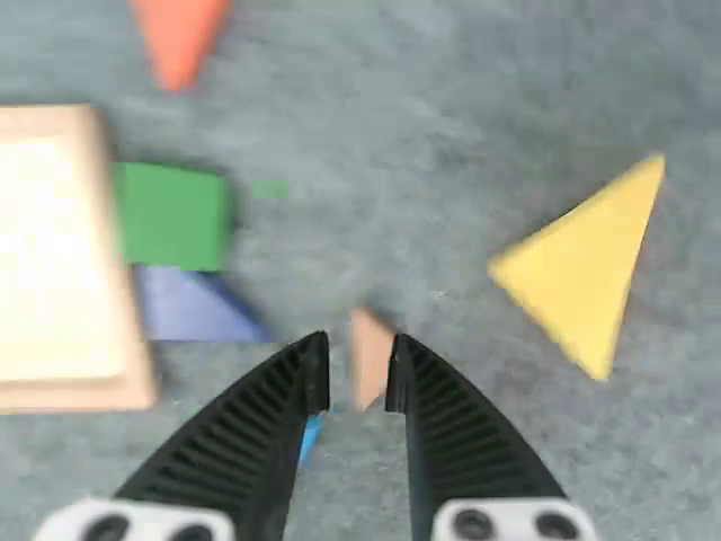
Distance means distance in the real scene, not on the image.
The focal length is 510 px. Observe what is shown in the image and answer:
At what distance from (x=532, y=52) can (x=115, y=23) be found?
0.470ft

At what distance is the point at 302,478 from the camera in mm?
240

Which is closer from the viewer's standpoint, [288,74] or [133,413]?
[288,74]

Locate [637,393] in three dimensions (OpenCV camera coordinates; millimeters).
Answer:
(124, 57, 225)

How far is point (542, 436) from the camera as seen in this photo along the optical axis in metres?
0.233

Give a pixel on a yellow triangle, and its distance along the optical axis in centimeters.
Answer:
(586,271), 20.4 centimeters

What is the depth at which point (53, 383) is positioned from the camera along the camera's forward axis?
0.717 ft

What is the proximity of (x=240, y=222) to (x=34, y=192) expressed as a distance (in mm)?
77

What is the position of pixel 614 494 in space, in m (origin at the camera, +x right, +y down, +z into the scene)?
(0.124, 0.110, 0.245)

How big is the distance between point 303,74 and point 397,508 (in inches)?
7.83

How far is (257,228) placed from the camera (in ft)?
0.654

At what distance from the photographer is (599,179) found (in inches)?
7.56

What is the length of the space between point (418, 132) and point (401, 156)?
10 millimetres

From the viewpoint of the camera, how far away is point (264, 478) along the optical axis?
3.30 inches

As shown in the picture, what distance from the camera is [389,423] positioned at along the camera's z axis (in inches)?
9.00

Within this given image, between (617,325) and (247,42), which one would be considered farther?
(617,325)

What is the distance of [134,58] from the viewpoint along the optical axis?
0.179m
